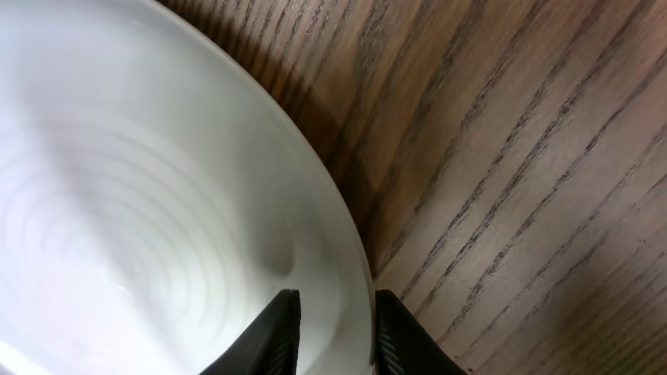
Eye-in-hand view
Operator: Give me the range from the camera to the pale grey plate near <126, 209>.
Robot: about 108 mm
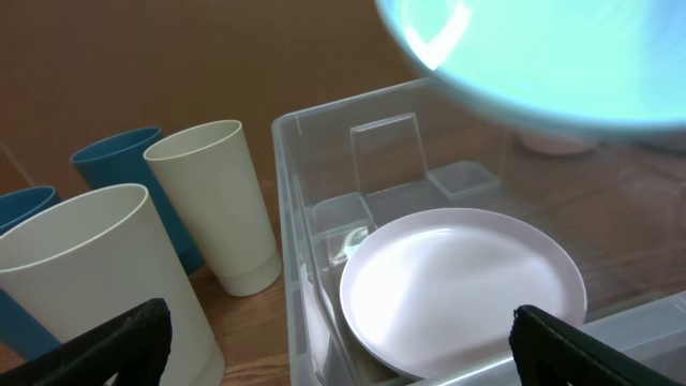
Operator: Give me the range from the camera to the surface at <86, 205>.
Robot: about 244 mm
